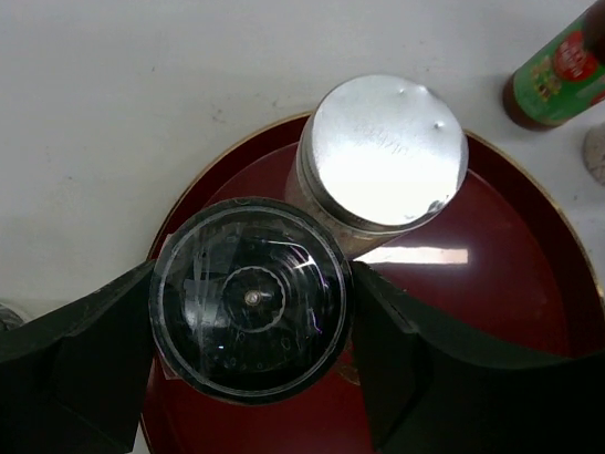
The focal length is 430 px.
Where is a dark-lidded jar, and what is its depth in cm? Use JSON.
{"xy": [249, 278], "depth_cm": 13.1}
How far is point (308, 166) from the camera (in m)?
0.150
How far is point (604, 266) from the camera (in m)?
0.310
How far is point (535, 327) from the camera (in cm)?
29.3
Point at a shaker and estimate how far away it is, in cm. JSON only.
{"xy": [387, 151], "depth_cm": 15.0}
